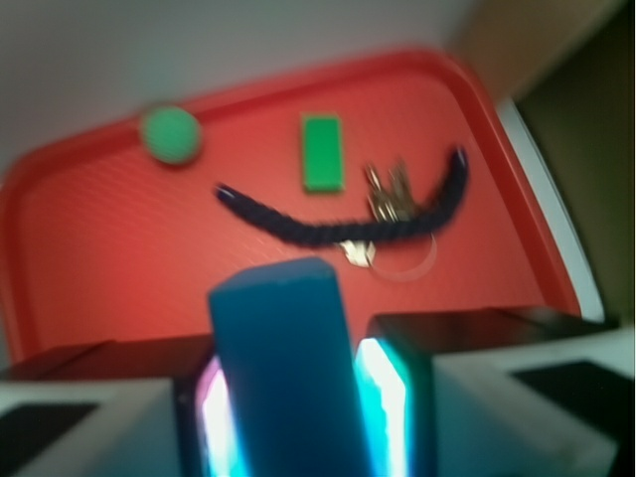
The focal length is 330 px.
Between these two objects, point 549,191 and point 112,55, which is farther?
point 549,191

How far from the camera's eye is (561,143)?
255 millimetres

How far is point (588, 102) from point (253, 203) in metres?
0.264

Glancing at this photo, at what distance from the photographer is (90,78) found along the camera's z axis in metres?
0.216

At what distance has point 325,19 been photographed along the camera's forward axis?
0.233 m

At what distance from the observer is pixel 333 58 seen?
0.264 m

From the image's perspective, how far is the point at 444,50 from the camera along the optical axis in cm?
27.7

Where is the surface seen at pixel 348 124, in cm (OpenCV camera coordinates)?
(3.8, -9.8, 27.0)

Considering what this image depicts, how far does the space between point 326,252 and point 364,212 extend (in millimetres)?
45

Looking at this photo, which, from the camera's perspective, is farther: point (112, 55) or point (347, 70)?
point (347, 70)

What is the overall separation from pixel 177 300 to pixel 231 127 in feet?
0.468

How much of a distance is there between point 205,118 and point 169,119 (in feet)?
0.108

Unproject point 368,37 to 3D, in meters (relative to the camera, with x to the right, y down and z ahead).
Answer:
(0.053, -0.165, 0.255)

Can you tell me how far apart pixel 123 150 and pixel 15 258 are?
4.66 inches

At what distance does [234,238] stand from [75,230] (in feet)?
0.404

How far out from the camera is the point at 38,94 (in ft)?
0.690

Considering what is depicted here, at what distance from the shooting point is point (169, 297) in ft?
0.788

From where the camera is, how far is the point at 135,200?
0.820 ft

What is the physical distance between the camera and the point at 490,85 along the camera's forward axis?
0.877 ft

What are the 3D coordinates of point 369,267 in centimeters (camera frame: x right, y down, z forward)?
(5.1, 1.9, 25.1)

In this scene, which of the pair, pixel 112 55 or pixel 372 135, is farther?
pixel 372 135
